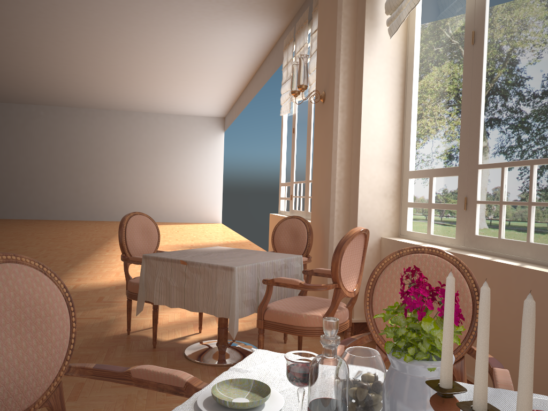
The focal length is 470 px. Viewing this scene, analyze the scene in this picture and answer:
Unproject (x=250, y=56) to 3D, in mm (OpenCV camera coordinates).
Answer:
(-499, -3241, 9934)

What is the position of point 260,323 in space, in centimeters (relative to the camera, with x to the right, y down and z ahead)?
(-8, 66, 279)

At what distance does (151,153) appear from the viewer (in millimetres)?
17398

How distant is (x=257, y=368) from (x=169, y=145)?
56.0 feet

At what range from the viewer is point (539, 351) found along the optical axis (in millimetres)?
2085

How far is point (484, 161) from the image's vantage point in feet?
9.00

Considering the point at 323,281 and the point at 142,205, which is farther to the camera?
the point at 142,205

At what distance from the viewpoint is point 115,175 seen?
17176 mm

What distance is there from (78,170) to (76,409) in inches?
626

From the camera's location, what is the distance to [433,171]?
3251 millimetres

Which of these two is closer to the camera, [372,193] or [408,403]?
[408,403]

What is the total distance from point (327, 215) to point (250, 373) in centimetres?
286

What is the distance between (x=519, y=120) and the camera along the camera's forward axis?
8.09ft

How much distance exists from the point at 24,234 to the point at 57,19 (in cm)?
532

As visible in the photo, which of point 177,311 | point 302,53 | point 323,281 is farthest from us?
point 302,53

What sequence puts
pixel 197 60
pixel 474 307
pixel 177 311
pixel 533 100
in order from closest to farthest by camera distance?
pixel 474 307, pixel 533 100, pixel 177 311, pixel 197 60

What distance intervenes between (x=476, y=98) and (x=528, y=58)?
1.39ft

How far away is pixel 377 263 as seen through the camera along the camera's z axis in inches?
146

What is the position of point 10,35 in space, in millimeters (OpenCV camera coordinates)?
(-5018, -3362, 9053)

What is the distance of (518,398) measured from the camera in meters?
0.48

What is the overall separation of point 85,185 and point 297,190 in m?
12.4

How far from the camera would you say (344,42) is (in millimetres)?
3765

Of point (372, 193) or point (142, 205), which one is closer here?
point (372, 193)
